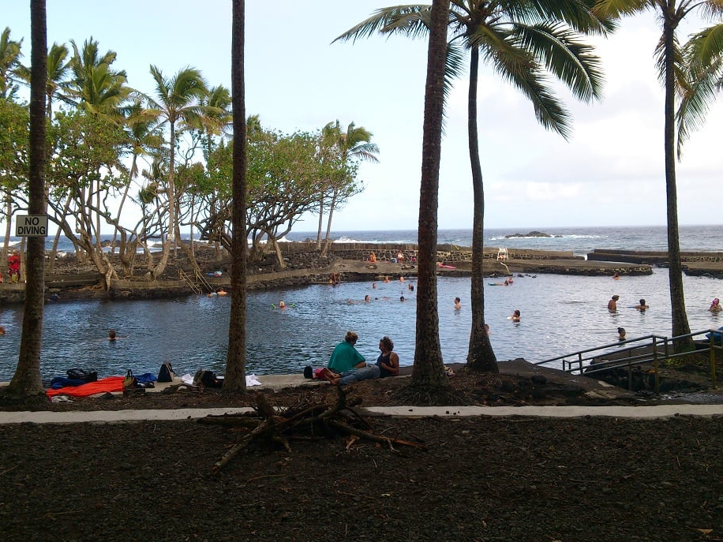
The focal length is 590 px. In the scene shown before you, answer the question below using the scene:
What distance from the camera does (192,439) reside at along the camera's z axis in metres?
5.82

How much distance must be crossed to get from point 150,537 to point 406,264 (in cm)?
5236

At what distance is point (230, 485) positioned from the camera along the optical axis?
15.6ft

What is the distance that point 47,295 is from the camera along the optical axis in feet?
118

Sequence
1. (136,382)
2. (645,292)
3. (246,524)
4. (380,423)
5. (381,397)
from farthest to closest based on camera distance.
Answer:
(645,292) → (136,382) → (381,397) → (380,423) → (246,524)

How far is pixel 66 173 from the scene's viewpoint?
2970 cm

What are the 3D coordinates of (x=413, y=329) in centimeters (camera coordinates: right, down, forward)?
(223, 253, 2544)

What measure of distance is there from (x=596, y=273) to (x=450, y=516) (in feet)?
172

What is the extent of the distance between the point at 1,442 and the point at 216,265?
46.1 meters

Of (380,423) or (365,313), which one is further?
(365,313)

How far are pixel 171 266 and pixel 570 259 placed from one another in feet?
134

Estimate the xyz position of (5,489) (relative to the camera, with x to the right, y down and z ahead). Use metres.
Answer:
(-2.84, 1.74, 4.62)

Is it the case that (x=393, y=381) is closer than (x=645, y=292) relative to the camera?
Yes

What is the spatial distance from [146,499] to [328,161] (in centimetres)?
4289

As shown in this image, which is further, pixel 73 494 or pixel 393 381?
pixel 393 381

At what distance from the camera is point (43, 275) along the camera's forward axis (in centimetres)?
870

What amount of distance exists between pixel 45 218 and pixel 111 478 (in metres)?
4.87

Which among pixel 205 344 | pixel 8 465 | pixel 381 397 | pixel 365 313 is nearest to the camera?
pixel 8 465

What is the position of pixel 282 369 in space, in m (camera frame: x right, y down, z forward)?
(-2.35, 2.95, 17.48)

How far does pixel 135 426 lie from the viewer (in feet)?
20.6

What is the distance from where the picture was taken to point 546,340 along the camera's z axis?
22.2 m

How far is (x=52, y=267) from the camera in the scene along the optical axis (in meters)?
42.1

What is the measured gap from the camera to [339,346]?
11722mm
